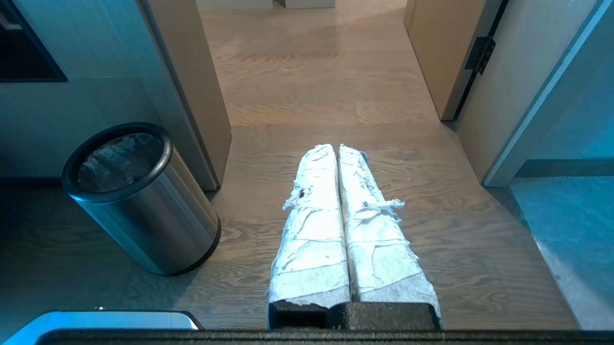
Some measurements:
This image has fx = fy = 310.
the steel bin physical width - 21.5 centimeters
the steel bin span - 38.9 centimeters
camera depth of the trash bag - 69.0 centimeters
